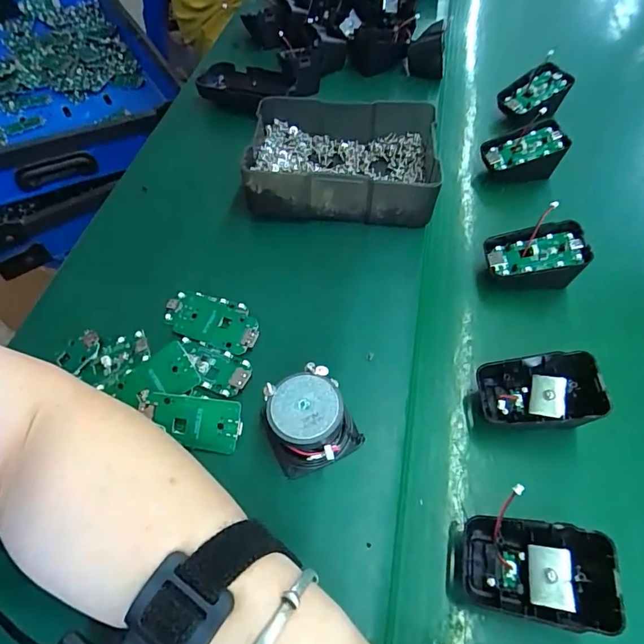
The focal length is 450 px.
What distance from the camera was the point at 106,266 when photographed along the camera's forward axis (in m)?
0.419

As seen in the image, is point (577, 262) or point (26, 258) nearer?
point (577, 262)

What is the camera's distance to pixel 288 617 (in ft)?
0.594

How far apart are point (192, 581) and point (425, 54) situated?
558 millimetres

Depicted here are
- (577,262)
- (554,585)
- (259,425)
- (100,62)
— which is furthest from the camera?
(100,62)

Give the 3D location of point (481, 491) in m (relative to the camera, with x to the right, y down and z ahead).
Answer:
(0.096, 0.102, 0.272)

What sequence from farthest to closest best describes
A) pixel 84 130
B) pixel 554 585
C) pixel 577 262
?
1. pixel 84 130
2. pixel 577 262
3. pixel 554 585

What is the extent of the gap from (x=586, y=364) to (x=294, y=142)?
315 millimetres

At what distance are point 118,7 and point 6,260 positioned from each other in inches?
21.73

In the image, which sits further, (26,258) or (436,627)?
(26,258)

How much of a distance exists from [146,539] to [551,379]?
9.76 inches

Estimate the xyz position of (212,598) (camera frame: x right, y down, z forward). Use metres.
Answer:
(-0.044, 0.112, 0.182)

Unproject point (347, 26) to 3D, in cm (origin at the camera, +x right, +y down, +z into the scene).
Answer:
(3.0, -34.4, 52.5)

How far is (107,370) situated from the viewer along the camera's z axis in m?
0.306

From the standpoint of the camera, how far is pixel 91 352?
310mm

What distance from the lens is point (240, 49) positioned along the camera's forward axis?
556 millimetres

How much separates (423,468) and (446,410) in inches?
1.72

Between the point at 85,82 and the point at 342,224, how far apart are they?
73.2 centimetres

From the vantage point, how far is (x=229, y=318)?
33.1cm

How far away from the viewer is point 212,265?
0.428m

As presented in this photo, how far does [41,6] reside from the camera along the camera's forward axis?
37.14 inches

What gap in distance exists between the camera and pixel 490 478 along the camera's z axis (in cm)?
27.7

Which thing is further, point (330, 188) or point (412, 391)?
point (330, 188)
